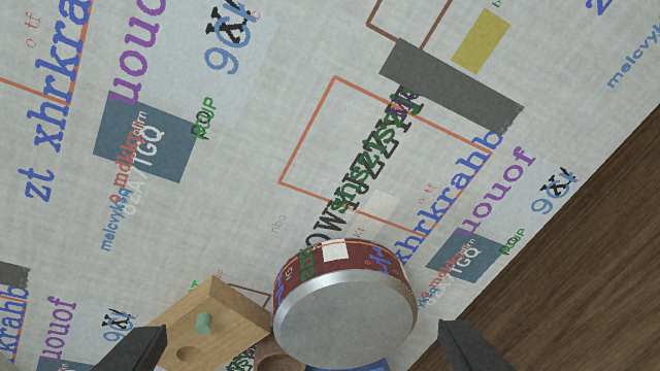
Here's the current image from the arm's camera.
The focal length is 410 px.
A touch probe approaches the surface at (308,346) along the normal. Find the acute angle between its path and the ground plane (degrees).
90
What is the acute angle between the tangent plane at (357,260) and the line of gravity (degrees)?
0
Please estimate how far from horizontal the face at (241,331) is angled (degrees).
0
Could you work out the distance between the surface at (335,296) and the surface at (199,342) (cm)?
9.9
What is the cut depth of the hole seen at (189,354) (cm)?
0.6
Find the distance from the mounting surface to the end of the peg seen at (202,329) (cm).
0.9
